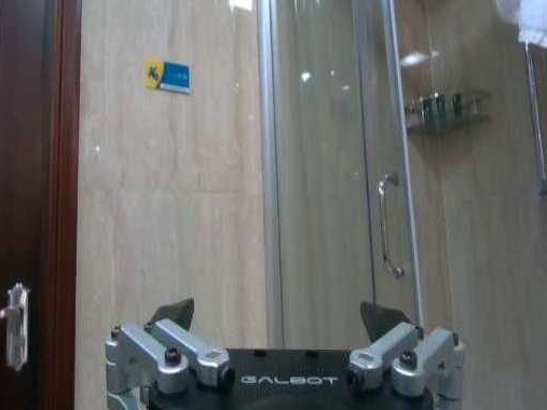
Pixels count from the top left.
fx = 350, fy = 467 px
Give the depth of the spot at pixel 439,217 relative to the camera. Report lengths in centimetres. Reply in plain English. Depth: 140.6 centimeters.
What's the camera depth reading for the spot at pixel 175,228? Report lengths in centimetres. Reply in plain English. The depth is 88.7 centimeters.
Can you tell how far the spot at pixel 223,98 is from the camera? Report lengths in centimetres. Reply in plain English. I'd say 99.0 centimeters.
What distance is the spot at pixel 300,169 from the camera at? Report lengths in centimetres. Reply in plain English. Maybe 96.3 centimeters.
